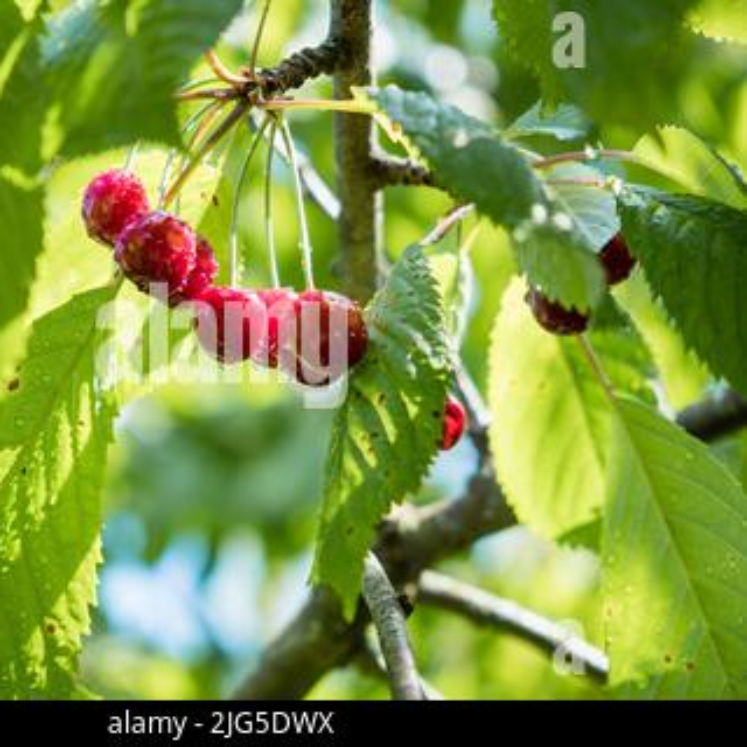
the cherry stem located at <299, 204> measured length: 3.7 cm
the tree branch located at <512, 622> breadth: 0.9 cm
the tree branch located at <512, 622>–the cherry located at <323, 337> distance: 24.5 cm
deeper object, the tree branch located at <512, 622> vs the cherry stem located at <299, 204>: the tree branch
